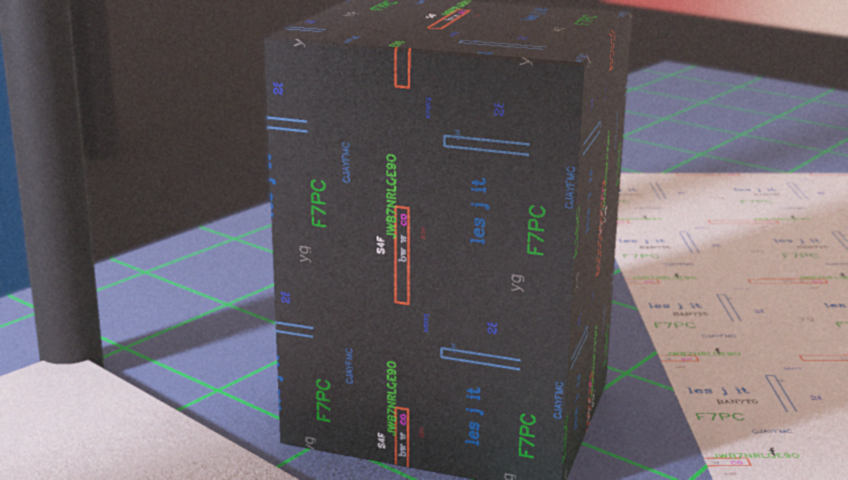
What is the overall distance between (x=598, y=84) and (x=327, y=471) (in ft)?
0.436

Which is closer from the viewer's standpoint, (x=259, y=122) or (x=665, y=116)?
(x=665, y=116)

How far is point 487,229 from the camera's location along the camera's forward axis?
12.57 inches

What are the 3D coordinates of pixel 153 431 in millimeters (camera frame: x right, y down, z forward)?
(-78, 55, 357)

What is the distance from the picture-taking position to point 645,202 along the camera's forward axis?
0.566 m

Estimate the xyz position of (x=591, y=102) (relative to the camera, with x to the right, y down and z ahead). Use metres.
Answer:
(0.042, -0.035, 0.311)

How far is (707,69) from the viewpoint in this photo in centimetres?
81.0

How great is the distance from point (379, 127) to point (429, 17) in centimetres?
4.5

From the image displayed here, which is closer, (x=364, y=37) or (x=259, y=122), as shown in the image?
(x=364, y=37)

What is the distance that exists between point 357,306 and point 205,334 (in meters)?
0.112

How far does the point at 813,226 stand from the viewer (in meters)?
0.539

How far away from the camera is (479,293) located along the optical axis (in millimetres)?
327

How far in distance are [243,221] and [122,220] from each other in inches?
92.71

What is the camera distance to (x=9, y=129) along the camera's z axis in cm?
178.2

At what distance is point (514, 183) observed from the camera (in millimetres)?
312

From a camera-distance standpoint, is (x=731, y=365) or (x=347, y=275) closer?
(x=347, y=275)

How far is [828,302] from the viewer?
1.521ft
